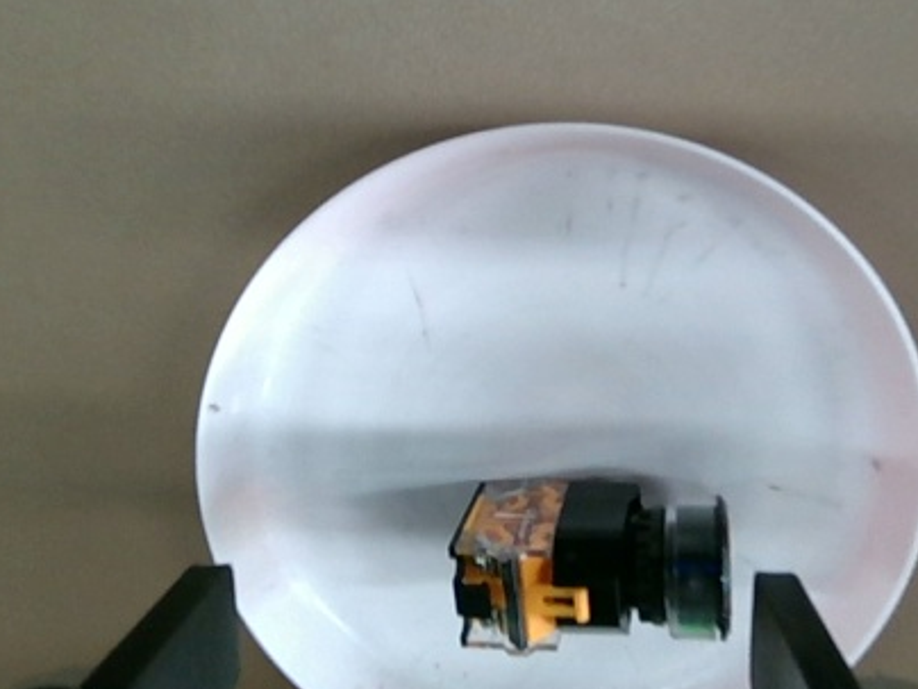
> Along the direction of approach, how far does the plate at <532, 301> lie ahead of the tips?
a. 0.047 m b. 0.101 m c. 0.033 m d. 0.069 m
d
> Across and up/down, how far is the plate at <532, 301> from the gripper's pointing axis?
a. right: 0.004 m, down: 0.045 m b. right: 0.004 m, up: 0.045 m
b
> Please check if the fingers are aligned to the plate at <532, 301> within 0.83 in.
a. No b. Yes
a
